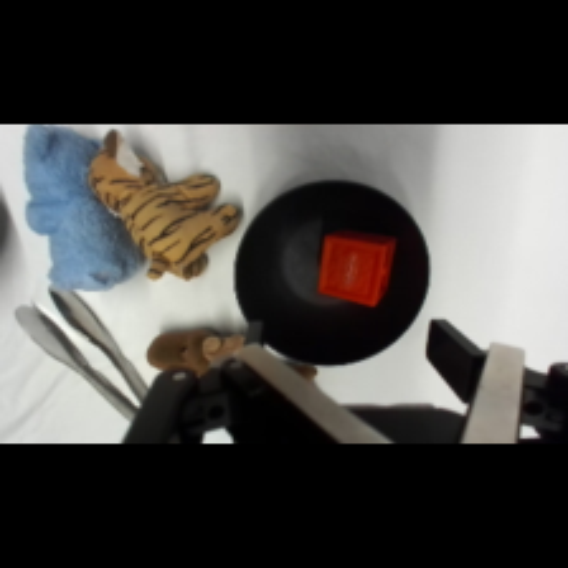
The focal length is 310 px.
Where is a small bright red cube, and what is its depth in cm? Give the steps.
Pixel: (356, 267)
Endpoints: (324, 263), (389, 272)
Apparent size = √((389 − 324)² + (272 − 263)²) = 66 px
Real size ≈ 6.2 cm
Distance = focal length × real size ÷ apparent size = 310 × 6.2 ÷ 66 = 29.1 cm
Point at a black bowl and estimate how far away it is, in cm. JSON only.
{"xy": [280, 252], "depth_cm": 32.2}
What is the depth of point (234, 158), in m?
0.301
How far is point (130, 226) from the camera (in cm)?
26.8
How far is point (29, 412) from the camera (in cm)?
40.5
